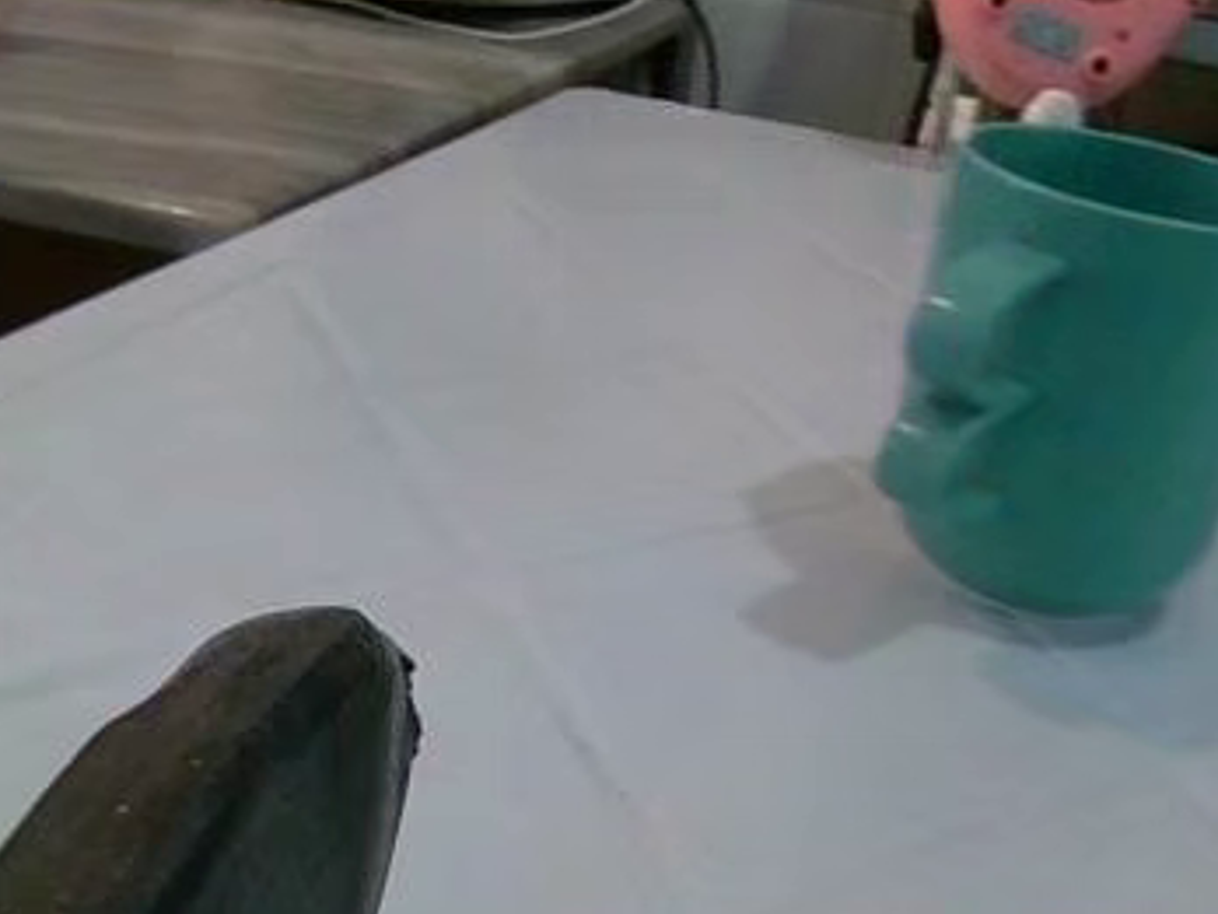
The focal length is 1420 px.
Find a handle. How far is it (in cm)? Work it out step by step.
Position in the image: (967, 393)
Edge pixels: (935, 512), (1001, 243)
Apparent size = √((1001 - 935)² + (512 - 243)²) = 277 px
Physical size ≈ 5.8 cm
Distance from the camera = focal length · physical size / apparent size = 1420 · 5.8 / 277 = 29.7 cm
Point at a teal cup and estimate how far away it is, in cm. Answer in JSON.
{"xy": [1121, 288], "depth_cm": 27.2}
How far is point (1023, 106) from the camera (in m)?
0.700
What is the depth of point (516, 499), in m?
0.346
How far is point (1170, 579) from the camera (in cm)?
31.9
